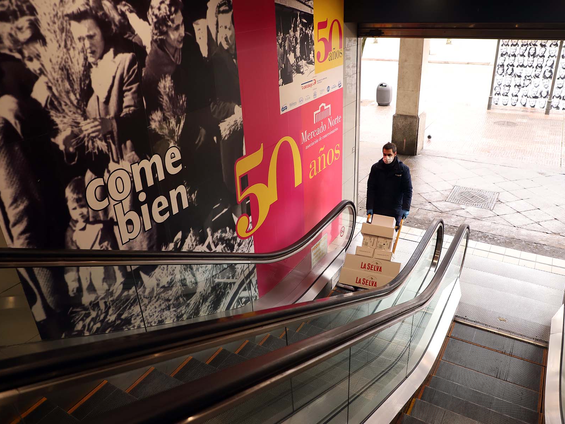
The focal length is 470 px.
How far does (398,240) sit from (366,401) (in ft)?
14.1

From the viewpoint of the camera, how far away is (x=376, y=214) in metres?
6.46

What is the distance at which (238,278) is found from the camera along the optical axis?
4.39 meters

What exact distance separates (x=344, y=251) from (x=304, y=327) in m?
3.57

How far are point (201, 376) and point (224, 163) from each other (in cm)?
211

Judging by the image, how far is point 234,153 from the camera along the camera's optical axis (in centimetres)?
449

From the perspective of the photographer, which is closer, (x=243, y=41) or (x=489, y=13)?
(x=243, y=41)

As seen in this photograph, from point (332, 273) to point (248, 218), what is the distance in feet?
6.29

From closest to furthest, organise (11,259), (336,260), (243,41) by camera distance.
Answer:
1. (11,259)
2. (243,41)
3. (336,260)

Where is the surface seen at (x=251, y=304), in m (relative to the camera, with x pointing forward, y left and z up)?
(4.78, 0.31, -0.94)

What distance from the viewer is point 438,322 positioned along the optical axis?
16.0ft

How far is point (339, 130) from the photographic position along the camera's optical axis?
21.9 feet

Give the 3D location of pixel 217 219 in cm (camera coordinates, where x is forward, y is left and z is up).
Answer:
(442, 61, -7)

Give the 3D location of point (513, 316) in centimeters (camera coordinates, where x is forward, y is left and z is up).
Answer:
(542, -268, -122)

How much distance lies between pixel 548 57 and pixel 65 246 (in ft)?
43.3

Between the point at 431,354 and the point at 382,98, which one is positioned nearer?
the point at 431,354

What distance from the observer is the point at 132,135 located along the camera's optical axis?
3.38m

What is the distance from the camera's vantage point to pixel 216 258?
3.74 metres

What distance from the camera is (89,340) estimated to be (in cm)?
272

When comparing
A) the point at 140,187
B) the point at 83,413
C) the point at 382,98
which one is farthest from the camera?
the point at 382,98

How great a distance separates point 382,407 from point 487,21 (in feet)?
14.1

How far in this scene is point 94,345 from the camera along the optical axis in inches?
74.4

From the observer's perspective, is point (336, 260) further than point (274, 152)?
Yes
